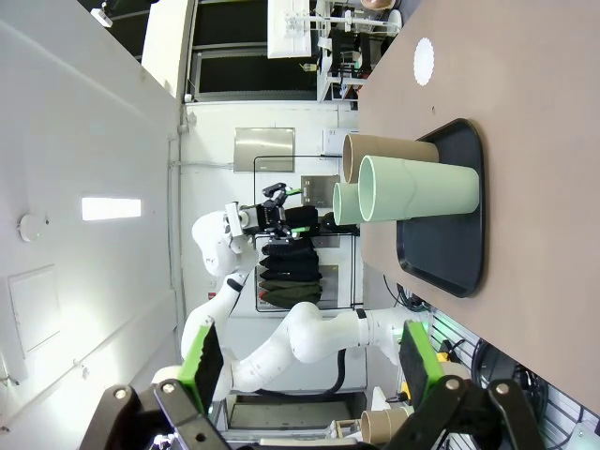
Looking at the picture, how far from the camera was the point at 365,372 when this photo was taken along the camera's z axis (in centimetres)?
457.6

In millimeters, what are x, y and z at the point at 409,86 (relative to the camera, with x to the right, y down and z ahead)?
(227, -312, 648)

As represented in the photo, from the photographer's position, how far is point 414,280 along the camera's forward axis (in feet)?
2.19

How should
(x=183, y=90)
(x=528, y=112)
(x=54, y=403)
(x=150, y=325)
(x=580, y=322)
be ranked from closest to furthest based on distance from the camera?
(x=580, y=322) → (x=528, y=112) → (x=54, y=403) → (x=150, y=325) → (x=183, y=90)

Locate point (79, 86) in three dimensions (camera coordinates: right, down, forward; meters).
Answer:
(-1.722, -1.147, 2.063)

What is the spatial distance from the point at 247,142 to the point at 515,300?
14.533 feet

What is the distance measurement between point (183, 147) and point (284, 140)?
141.7 cm

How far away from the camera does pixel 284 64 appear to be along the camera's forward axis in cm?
439.6

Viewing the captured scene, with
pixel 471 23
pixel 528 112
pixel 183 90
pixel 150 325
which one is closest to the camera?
pixel 528 112

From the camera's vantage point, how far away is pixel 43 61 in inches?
61.85

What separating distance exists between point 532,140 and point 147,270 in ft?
12.41

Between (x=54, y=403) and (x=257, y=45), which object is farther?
(x=257, y=45)

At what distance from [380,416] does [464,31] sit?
734 mm

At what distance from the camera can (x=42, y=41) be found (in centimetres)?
150.2

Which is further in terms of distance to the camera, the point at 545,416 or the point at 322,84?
the point at 322,84

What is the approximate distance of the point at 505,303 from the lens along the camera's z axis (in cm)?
36.3

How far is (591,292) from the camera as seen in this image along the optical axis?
22.3 cm

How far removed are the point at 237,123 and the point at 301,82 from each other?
1.05 meters

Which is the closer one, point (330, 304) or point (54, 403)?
point (54, 403)

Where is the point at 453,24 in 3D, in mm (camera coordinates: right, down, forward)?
(241, -333, 430)

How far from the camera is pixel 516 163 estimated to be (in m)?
0.34

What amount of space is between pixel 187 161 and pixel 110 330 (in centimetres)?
266.1

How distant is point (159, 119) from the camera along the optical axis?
382.3 cm
